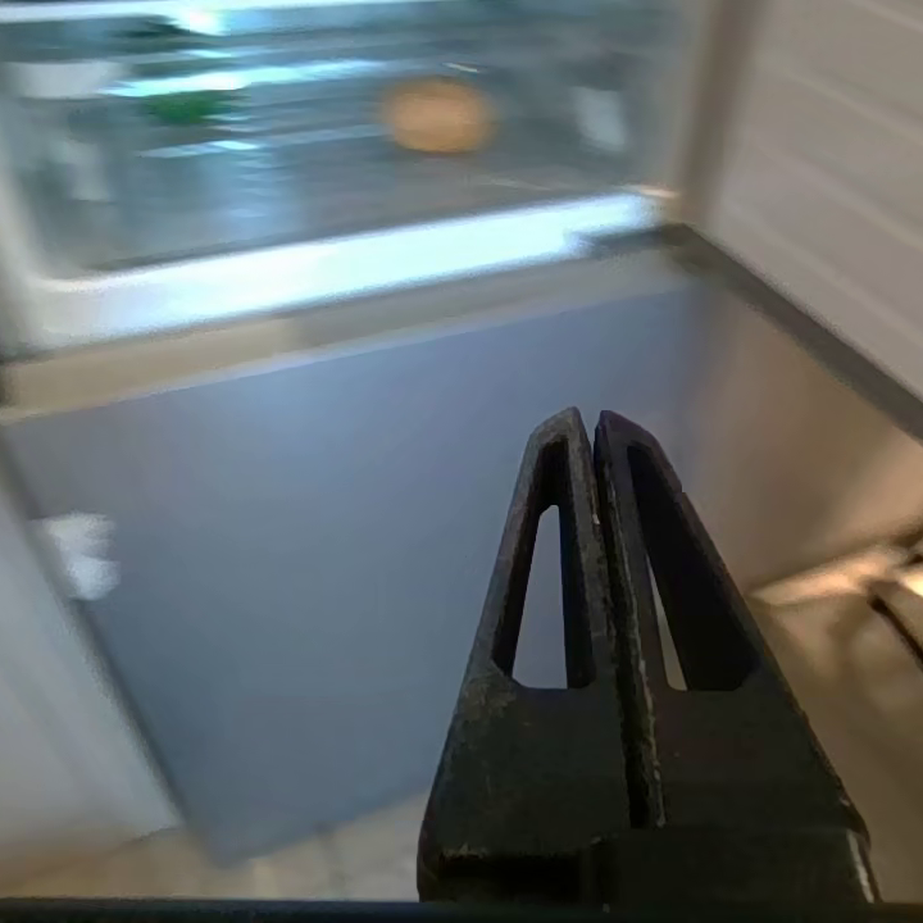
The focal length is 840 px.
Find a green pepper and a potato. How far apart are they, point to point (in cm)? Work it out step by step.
Green pepper: pixel (191, 108), depth: about 54.8 cm
Potato: pixel (439, 114), depth: about 62.6 cm
Offset in the image plane: about 15.8 cm
Depth offset = 62.6 - 54.8 = 7.8 cm
Distance = sqrt(offset in the image plane^2 + depth offset^2) = sqrt(15.8^2 + 7.8^2) = 17.6 cm
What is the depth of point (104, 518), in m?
0.630
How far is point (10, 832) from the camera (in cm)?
96.3
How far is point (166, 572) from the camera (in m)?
0.691
